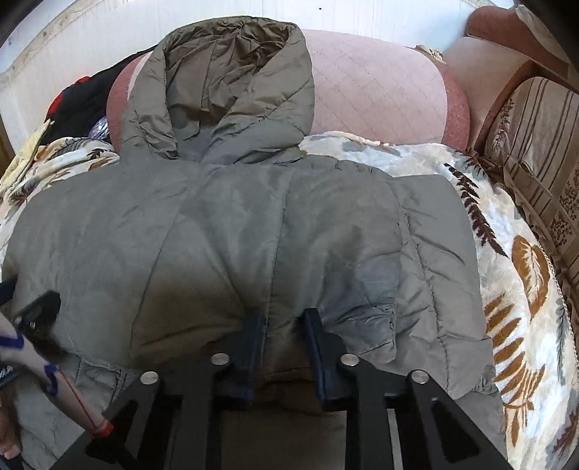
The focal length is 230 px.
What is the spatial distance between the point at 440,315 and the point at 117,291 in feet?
0.67

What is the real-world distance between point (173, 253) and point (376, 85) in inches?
16.59

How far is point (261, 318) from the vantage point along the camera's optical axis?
0.10 metres

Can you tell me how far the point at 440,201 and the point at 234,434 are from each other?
0.22 metres

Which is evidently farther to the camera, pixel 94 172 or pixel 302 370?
pixel 94 172

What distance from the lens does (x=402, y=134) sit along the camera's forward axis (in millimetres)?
388

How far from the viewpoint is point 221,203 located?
0.15 metres

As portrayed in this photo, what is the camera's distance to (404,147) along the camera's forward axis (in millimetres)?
385

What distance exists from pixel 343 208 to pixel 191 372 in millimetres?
123

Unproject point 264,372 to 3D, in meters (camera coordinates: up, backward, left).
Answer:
(-0.069, -0.102, 0.012)

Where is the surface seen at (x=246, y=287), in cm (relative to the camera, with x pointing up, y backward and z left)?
(-2.8, -12.2, 2.3)

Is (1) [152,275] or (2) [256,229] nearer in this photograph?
(1) [152,275]

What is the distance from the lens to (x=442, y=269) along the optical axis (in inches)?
5.38

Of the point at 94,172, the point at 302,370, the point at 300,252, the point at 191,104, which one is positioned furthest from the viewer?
the point at 191,104

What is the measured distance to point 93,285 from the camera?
0.10 meters

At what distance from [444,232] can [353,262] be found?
0.286ft

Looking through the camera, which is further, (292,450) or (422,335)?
(422,335)

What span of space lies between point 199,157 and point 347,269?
0.23 m

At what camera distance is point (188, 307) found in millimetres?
110

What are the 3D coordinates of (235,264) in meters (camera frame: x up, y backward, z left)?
(-0.016, -0.128, 0.030)

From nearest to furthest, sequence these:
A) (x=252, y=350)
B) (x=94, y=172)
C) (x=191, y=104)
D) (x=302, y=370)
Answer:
(x=252, y=350)
(x=302, y=370)
(x=94, y=172)
(x=191, y=104)

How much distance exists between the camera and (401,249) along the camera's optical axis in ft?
0.49

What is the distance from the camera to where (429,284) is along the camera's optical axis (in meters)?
0.14
